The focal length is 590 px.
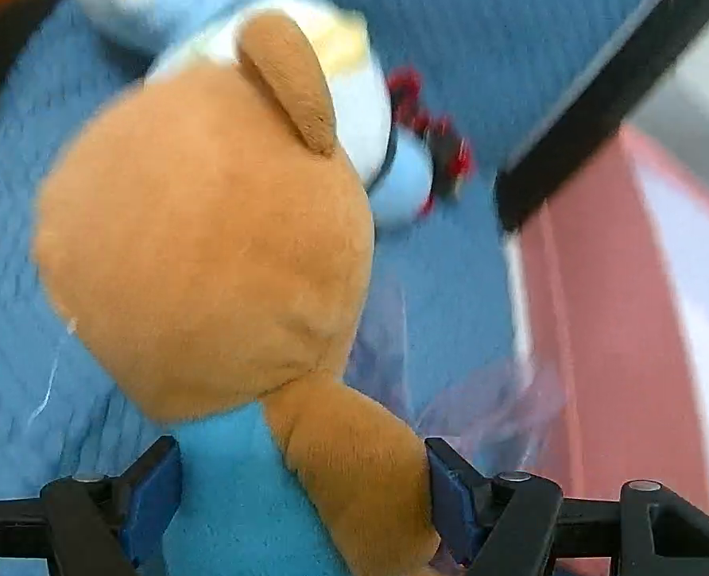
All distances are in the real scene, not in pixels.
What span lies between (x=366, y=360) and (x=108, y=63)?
237 millimetres

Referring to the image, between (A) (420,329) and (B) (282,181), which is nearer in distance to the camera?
(B) (282,181)

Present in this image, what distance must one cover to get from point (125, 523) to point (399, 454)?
61mm

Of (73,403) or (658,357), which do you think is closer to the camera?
(73,403)

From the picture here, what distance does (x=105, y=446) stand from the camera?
0.739 feet

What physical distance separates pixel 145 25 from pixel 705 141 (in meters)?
0.468

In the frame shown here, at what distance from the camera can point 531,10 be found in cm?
37.6

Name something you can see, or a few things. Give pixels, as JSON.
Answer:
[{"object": "brown plush bear", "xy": [211, 249]}]

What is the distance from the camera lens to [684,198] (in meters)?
0.465

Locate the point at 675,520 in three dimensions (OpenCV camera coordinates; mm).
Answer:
(53, 37, 81)

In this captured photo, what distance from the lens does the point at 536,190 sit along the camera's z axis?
45.5 cm

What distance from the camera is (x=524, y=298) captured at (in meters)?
0.435

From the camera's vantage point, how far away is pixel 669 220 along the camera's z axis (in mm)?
486

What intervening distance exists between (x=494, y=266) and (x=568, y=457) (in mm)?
143

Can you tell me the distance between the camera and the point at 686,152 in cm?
47.3

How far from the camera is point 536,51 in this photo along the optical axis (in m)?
0.401

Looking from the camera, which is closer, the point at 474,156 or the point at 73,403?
the point at 73,403

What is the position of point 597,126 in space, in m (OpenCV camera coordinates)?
(0.183, -0.121, 0.409)
